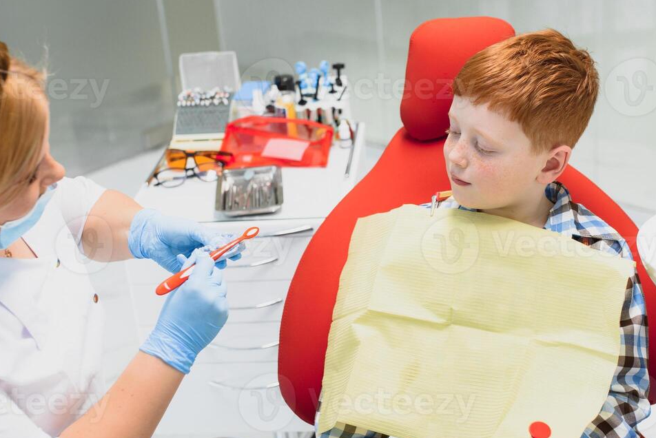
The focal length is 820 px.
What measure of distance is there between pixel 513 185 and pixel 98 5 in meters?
2.74

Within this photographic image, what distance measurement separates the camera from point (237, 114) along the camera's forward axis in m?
2.38

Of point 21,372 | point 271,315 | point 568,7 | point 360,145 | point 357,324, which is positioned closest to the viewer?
point 21,372

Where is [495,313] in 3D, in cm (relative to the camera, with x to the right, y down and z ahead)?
(27, 15, 130)

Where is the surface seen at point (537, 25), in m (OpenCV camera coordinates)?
(0.79, -0.73, 3.14)

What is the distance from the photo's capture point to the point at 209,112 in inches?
90.8

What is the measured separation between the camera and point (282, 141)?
7.24 feet

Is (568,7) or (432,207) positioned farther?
(568,7)

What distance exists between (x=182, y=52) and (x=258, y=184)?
2226 millimetres

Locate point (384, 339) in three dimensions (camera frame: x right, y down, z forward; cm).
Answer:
(9, 20, 133)

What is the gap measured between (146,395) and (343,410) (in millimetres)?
321

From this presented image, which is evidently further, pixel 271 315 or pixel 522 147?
pixel 271 315

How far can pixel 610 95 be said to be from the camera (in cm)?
306

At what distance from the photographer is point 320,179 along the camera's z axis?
80.2 inches

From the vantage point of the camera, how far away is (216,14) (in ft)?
12.9

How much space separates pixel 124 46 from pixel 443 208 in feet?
8.73

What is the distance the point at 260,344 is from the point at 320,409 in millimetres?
601

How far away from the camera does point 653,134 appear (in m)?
3.02

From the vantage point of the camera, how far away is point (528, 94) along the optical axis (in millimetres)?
1270

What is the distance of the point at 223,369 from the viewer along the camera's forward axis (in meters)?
1.96

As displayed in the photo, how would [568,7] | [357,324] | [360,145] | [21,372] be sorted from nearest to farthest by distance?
1. [21,372]
2. [357,324]
3. [360,145]
4. [568,7]

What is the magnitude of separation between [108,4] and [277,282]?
222 cm

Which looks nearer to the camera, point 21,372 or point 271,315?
point 21,372
